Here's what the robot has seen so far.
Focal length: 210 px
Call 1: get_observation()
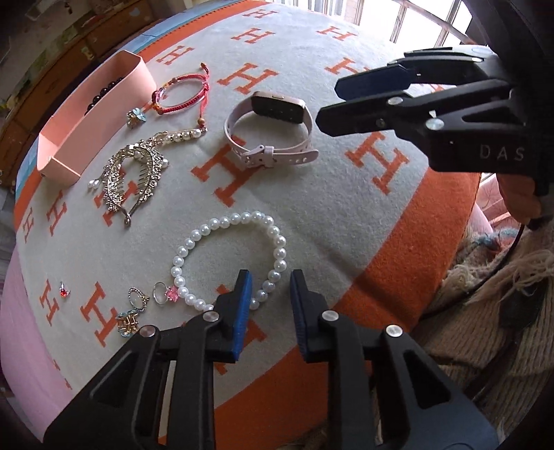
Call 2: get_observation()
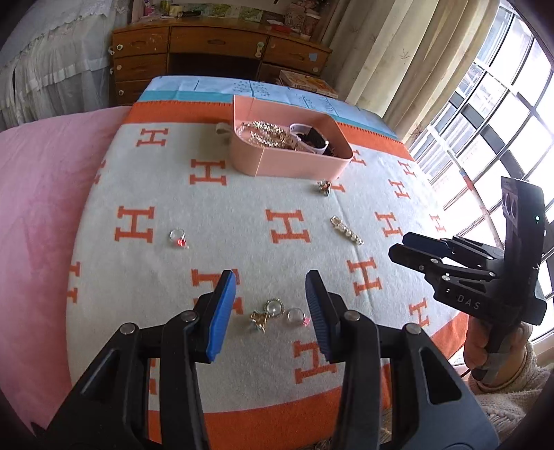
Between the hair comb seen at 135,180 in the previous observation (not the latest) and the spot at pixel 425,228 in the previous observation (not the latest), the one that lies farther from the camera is the hair comb seen at 135,180 in the previous observation (not the latest).
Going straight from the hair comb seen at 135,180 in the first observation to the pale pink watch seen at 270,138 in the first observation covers 4.9 inches.
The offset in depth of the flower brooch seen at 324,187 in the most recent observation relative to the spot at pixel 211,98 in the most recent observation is -3.1 inches.
